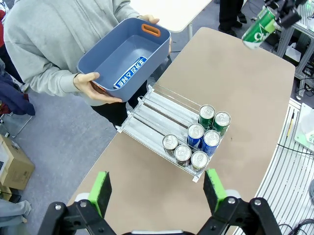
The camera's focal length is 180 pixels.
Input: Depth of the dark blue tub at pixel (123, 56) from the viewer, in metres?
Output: 0.627 metres.
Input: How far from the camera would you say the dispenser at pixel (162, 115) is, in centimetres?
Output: 72.1 centimetres.
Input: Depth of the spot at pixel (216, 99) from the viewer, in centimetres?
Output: 71.6 centimetres.
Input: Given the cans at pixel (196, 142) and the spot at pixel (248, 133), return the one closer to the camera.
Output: The cans at pixel (196, 142).
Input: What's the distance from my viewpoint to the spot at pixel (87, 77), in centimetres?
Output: 47.7 centimetres.
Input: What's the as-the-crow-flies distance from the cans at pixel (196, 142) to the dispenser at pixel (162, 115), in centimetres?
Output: 22.1 centimetres.
